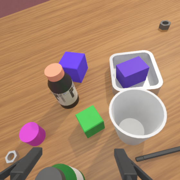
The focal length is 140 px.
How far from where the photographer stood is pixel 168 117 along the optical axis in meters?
0.252

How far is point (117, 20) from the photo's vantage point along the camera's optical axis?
1.489 ft

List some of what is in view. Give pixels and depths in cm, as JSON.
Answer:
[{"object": "bottle", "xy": [61, 86], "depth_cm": 23.5}, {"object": "pencil", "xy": [157, 154], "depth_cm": 21.6}, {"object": "block", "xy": [131, 72], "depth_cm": 26.8}, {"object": "cube", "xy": [90, 121], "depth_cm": 23.2}, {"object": "cap", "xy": [32, 134], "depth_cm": 24.1}, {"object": "nut", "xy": [10, 155], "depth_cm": 25.2}]

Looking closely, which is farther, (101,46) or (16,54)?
(16,54)

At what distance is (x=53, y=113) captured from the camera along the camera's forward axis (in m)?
0.293

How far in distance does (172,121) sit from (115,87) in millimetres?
117

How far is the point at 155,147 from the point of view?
22.8cm

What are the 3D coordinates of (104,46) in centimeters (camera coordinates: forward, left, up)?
(39.0, -4.2, 12.2)

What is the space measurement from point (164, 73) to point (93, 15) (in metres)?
0.332

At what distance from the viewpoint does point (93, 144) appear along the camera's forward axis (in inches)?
9.65

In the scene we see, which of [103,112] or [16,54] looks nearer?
[103,112]

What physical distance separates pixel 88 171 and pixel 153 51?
1.017 ft

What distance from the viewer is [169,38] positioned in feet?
1.210

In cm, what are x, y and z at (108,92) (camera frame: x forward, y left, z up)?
(30.3, -4.1, -0.5)

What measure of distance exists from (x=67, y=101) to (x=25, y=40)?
0.328m

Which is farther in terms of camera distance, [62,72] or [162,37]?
[162,37]

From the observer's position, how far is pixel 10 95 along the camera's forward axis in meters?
0.341

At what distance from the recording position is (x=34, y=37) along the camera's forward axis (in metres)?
0.473
